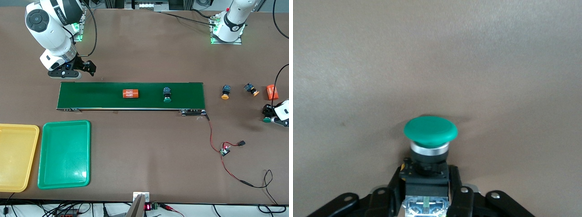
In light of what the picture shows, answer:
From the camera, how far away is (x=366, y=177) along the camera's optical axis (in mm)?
153

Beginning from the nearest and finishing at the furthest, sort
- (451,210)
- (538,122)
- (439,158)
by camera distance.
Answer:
1. (451,210)
2. (439,158)
3. (538,122)

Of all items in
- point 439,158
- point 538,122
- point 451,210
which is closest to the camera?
point 451,210

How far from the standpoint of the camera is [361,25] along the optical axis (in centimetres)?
12.4

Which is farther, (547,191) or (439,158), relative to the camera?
(547,191)

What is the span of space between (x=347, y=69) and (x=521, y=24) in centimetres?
13.5

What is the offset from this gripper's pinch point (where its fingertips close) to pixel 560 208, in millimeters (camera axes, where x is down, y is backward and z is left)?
(36, -10, -132)

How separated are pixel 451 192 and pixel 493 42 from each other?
0.378 feet

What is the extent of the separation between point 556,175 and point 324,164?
0.692ft

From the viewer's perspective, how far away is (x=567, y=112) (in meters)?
0.15

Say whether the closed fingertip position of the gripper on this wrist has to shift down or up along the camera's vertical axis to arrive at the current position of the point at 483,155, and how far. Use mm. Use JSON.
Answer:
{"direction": "up", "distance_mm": 23}

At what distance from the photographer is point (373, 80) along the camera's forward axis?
5.25 inches

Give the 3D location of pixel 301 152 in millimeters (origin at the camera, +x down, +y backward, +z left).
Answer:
(35, -143, 113)

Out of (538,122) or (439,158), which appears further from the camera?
(538,122)

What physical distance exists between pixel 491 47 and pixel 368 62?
3.70 inches

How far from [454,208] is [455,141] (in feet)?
0.21

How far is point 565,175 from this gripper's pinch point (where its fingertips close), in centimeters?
13.1

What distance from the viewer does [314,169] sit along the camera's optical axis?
148 mm

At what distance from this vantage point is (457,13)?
0.12 metres

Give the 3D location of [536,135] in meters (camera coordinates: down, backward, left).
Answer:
(0.022, -0.153, -0.086)

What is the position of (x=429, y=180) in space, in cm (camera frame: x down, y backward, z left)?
(5.0, -12.4, 0.7)

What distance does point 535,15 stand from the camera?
0.423ft

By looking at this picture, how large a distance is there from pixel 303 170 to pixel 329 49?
0.10 metres

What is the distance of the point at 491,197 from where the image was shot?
106 millimetres

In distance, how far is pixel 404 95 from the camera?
13.8 cm

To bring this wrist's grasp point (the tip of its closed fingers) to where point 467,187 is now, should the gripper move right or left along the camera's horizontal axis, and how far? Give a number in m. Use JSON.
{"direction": "right", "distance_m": 0.030}

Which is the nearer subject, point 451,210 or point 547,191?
point 451,210
